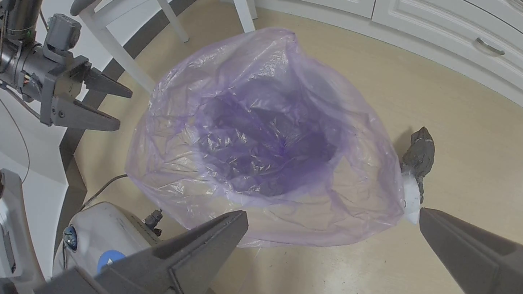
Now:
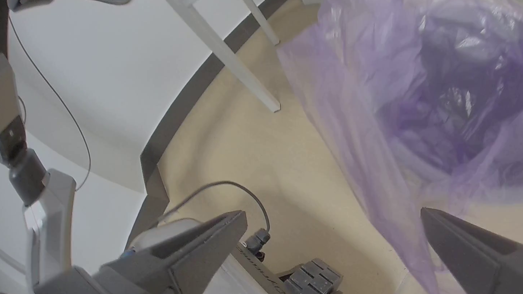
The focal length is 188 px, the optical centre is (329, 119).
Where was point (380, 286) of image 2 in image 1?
[243, 254]
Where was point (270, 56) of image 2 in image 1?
[177, 54]
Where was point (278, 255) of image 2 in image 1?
[174, 232]
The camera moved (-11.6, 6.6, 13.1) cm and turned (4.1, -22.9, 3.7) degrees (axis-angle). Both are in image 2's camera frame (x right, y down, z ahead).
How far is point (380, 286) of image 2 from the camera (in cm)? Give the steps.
Match in image 1: (243, 254)
Lens distortion: too large to triangulate
Depth by eye ≈ 24.8 cm
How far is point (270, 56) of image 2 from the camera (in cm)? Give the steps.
Match in image 1: (177, 54)
Lens distortion: too large to triangulate
Depth by eye ≈ 71.7 cm
